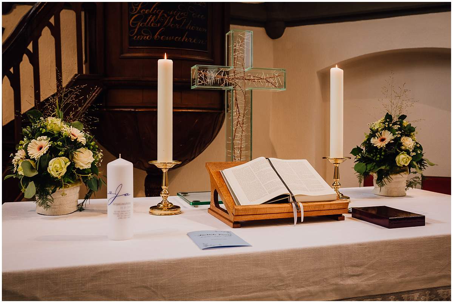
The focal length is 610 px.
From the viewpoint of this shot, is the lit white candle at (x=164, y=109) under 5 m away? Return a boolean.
true

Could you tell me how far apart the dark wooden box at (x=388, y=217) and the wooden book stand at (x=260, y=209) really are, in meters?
0.41 m

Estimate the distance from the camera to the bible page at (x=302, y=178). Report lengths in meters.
2.12 m

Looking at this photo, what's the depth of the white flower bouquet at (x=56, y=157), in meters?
2.06 m

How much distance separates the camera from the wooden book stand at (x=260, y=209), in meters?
1.96 m

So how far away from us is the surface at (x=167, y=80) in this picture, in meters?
2.11 m

